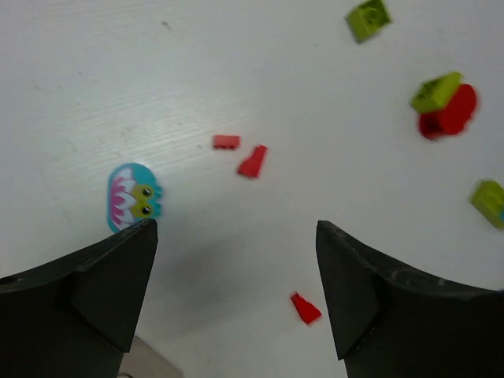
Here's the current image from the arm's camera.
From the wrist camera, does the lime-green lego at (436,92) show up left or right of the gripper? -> Confirmed: right.
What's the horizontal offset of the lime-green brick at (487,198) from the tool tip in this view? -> Best guess: 29.7 cm to the right.
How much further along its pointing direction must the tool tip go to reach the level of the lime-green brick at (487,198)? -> Approximately 14.9 cm.
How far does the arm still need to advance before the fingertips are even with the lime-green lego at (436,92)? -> About 21.1 cm.
